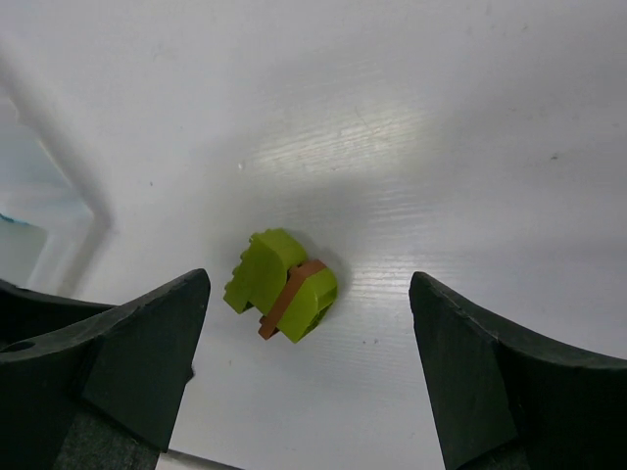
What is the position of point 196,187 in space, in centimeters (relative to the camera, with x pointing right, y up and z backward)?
(-10.7, 3.9, -33.0)

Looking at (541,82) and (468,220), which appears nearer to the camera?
(541,82)

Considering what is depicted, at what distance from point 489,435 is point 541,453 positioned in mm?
14

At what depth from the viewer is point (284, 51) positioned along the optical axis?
0.270m

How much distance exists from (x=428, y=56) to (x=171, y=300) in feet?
0.656

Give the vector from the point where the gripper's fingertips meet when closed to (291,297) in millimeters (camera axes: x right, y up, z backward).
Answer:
(-15, -26, -115)

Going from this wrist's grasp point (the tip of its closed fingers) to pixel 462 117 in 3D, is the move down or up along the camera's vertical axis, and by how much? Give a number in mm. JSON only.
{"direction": "up", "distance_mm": 86}

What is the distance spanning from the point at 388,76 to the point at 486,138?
71mm

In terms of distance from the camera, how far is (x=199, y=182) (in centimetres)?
32.7

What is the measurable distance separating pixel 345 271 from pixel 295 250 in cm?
3.9

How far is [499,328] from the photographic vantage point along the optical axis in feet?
0.294

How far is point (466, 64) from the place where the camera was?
0.218 meters

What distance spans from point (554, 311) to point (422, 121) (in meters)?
0.135

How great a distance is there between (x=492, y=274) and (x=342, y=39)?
17.7 cm

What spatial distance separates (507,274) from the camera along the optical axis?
0.227 metres

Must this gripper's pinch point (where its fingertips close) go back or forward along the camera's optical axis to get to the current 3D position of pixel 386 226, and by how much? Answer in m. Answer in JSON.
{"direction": "forward", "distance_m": 0.108}

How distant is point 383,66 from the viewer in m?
0.240

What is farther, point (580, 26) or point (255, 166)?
point (255, 166)

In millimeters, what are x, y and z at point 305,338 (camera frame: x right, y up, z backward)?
(-12, -83, -304)

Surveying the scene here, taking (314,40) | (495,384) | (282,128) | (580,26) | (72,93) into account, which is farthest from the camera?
(72,93)

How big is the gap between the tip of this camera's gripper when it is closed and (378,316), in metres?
0.136

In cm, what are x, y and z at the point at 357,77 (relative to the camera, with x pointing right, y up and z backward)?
(2.4, 10.1, -24.9)

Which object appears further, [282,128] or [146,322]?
[282,128]

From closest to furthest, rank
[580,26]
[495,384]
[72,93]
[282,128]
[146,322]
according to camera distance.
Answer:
1. [495,384]
2. [146,322]
3. [580,26]
4. [282,128]
5. [72,93]

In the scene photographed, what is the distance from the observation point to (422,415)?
26.8 cm

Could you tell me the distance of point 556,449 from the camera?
0.060 metres

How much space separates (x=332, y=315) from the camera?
0.944 ft
